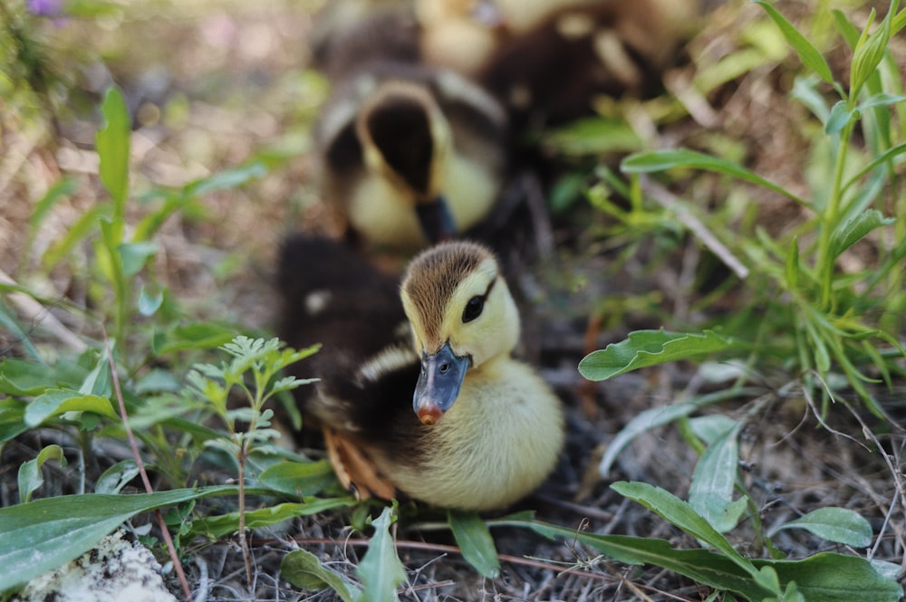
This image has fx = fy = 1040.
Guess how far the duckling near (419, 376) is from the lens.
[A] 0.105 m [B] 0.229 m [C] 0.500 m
[B]
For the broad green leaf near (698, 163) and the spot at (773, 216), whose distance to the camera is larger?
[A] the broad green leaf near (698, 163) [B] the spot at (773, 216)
[B]
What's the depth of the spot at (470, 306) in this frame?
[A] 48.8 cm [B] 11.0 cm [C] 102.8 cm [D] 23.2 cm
[D]
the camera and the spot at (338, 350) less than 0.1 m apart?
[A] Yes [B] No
[B]
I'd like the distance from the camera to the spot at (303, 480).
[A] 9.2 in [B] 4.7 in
[A]
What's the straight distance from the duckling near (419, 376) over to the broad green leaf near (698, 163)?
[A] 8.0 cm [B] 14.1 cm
[A]
